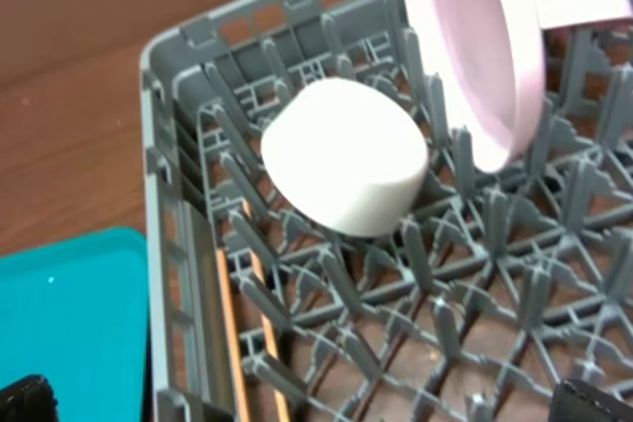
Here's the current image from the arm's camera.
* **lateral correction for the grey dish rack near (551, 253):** right
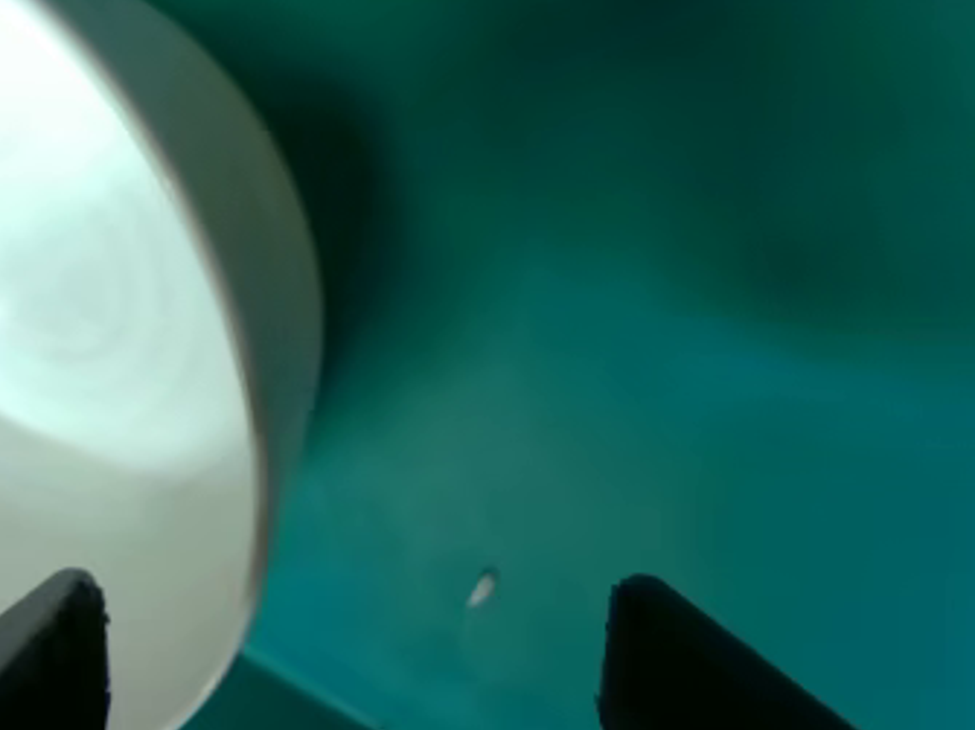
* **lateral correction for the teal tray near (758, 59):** right
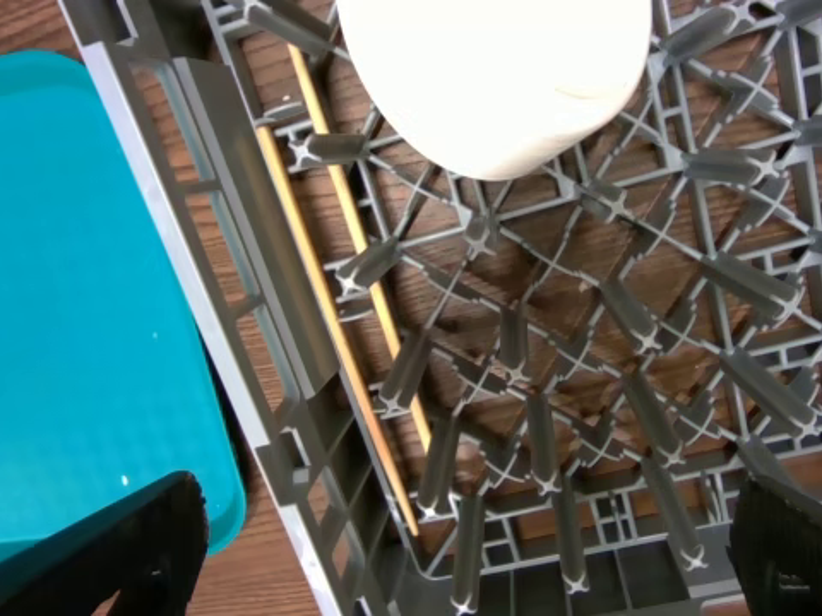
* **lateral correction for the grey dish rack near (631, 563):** right
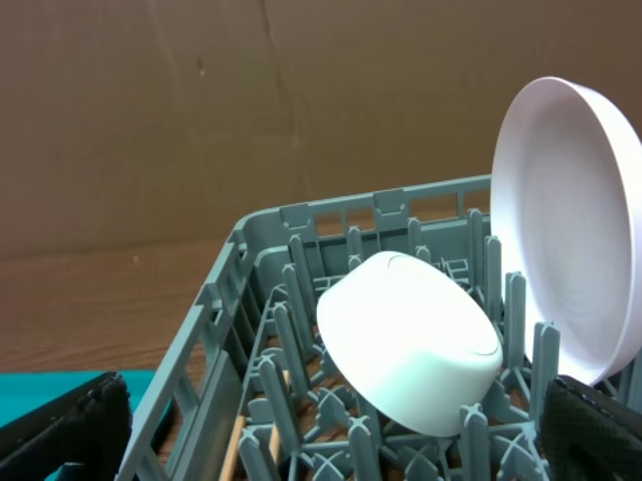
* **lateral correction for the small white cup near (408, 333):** right
